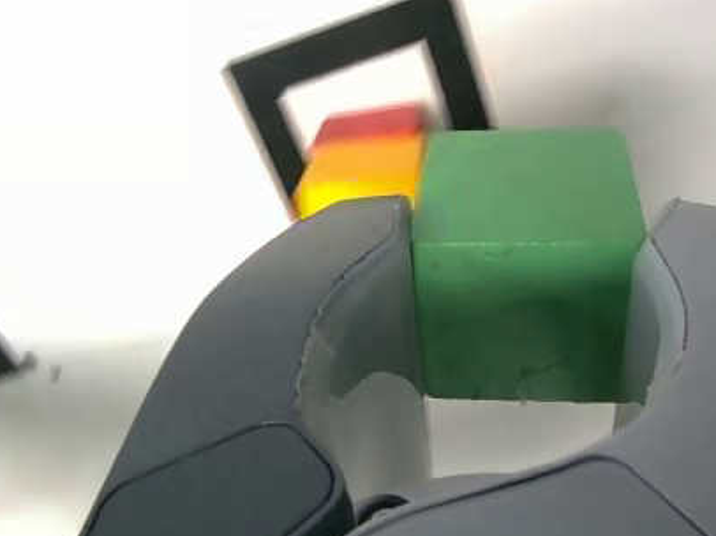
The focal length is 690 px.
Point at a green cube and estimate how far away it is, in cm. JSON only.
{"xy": [529, 226], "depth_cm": 11.3}
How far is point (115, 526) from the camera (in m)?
0.067
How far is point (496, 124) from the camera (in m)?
0.287
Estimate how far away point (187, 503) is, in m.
0.068
